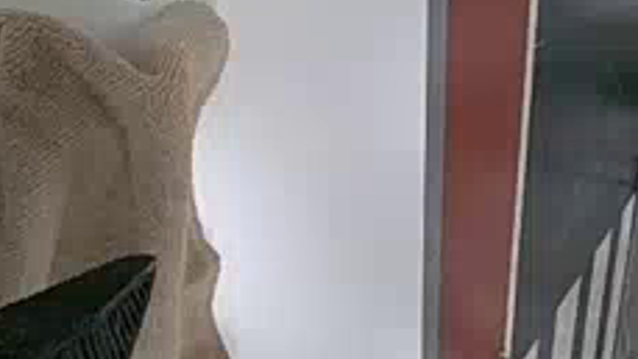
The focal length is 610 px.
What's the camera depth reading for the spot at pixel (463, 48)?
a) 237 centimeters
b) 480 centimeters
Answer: a)
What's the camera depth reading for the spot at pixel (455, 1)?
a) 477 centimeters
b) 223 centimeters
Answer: b)
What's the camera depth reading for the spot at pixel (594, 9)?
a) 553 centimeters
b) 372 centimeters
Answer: b)
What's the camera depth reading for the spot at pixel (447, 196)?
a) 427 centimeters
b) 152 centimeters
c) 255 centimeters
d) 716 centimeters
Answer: c)
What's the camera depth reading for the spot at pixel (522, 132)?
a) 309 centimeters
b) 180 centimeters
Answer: a)
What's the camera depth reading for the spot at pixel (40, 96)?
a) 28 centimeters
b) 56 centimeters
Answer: a)
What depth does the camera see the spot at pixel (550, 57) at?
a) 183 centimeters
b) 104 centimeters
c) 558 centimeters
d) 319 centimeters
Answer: d)
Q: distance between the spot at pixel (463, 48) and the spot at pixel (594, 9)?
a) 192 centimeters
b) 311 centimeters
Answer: a)
